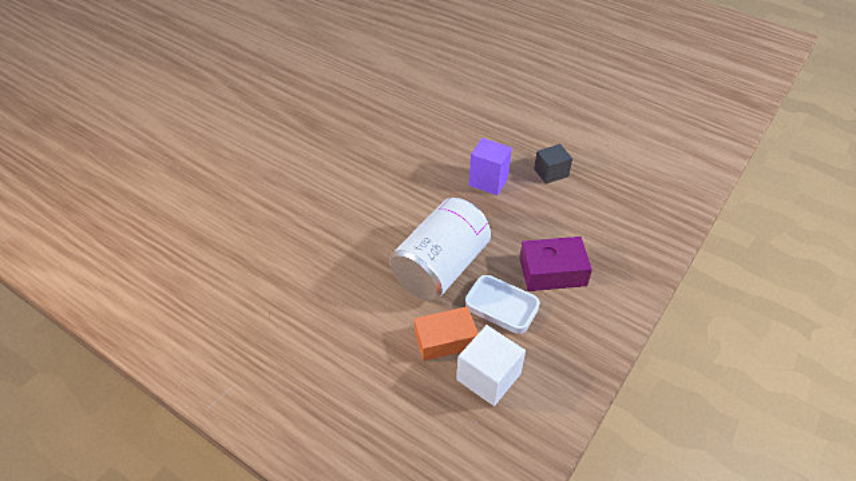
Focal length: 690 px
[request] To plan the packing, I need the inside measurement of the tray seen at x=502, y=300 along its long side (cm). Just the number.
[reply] 7.3
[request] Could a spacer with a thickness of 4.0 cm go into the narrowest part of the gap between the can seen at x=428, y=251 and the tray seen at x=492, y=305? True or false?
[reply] false
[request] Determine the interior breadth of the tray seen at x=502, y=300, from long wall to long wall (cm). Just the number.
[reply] 4.6
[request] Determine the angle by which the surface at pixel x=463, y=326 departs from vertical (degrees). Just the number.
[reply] 90
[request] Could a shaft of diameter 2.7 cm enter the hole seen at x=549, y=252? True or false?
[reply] false
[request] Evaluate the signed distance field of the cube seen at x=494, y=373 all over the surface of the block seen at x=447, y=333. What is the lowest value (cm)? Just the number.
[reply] 0.6
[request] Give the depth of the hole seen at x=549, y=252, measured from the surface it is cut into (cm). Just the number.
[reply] 0.3
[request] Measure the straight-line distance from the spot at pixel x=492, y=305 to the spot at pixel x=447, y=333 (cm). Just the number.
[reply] 7.9
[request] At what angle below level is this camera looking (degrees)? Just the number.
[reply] 49
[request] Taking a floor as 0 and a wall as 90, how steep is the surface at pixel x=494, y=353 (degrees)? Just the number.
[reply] 0
